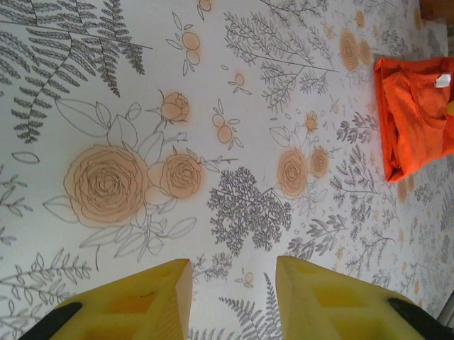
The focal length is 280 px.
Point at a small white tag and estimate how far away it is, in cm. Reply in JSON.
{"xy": [443, 81], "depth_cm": 38.5}
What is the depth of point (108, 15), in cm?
13.7
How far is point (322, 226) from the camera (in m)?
0.258
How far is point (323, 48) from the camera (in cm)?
26.9
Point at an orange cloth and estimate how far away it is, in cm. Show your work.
Pixel: (416, 127)
Opposite edges: (414, 62), (415, 172)
Apparent size = sqrt((415 - 414)**2 + (172 - 62)**2) = 110 px
Actual size ~ 15.2 cm
Distance = focal length * actual size / apparent size = 280 * 15.2 / 110 = 38.7 cm
